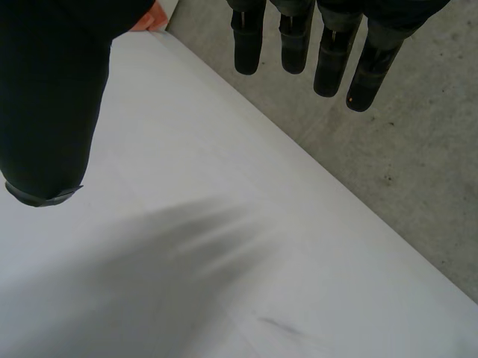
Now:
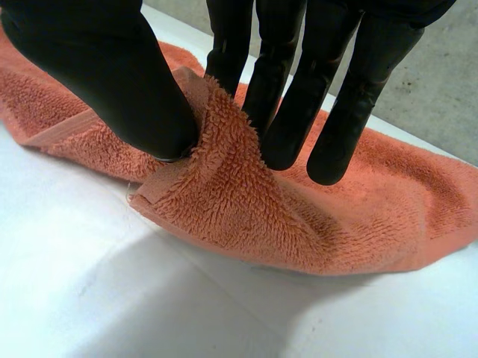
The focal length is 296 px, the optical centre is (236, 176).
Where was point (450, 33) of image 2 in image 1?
[428, 149]
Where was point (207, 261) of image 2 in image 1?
[230, 307]
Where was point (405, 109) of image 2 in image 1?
[382, 198]
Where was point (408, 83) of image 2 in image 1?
[389, 178]
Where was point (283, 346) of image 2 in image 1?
out of view
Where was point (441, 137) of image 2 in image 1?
[406, 230]
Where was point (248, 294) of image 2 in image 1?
[256, 339]
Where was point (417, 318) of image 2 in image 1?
out of view
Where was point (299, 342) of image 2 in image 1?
out of view
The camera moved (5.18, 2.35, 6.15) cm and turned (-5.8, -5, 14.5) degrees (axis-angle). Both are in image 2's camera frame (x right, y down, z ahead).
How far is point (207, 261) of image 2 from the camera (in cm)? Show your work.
Same point in image 1: (230, 307)
Lens distortion: small
Corrected for the turn = (230, 307) rotated by (5.8, 5, -14.5) degrees = (284, 268)
Shift in x = 284 - 207 = 77 px
Pixels from centre = 284 - 236 = 48 px
Depth = (focal length · move right - pixels from centre · move ahead) / shift = (296 · 5.18 - 48 · 6.15) / 77 = (1533.28 - 295.2) / 77 = 1238.08 / 77 = 16.1 cm
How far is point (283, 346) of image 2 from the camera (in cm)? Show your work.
Same point in image 1: out of view, so can't triangulate
Depth ≈ 13.7 cm
